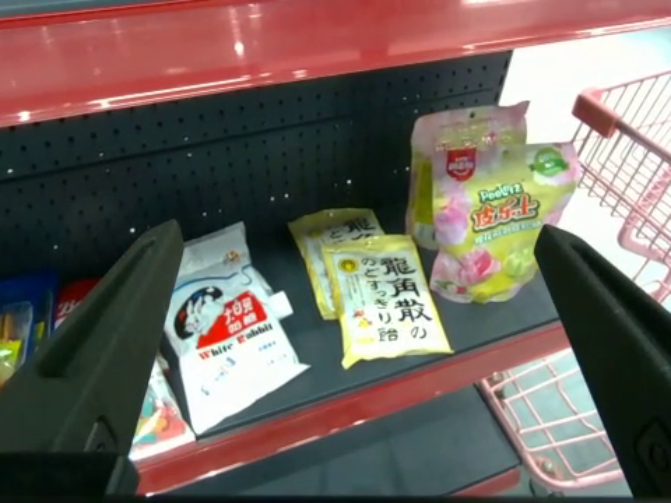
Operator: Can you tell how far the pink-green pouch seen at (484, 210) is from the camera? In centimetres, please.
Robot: 52.9 centimetres.
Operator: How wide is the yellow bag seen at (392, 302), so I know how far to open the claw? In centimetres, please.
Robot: 12.4 centimetres.
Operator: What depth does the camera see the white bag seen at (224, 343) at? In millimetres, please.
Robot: 518 millimetres.
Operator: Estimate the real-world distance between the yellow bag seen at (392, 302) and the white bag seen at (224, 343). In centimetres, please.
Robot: 20.8 centimetres.
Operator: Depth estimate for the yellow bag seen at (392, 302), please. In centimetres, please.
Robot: 57.3 centimetres.
